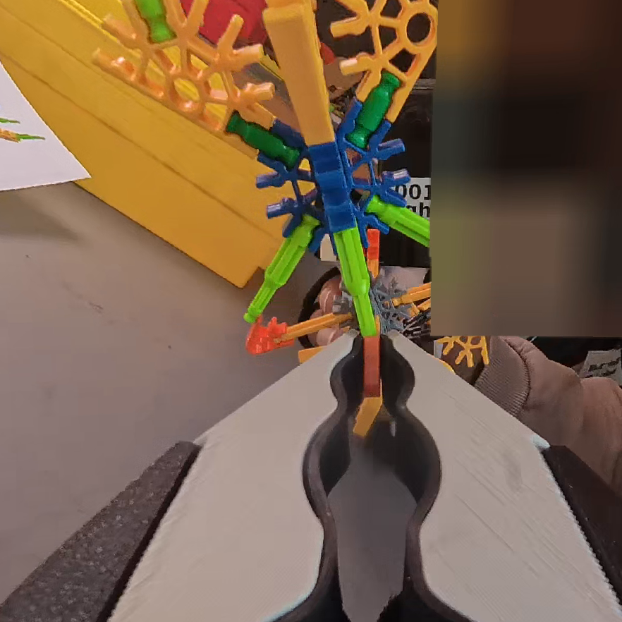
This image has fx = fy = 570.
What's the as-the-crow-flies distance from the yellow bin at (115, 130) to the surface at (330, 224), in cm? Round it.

around 35 cm

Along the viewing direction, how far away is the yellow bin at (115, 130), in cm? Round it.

around 43 cm

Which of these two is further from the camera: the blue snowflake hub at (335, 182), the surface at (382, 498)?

the surface at (382, 498)

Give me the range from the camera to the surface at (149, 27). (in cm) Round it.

around 12 cm

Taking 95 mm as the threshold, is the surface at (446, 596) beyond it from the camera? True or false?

false

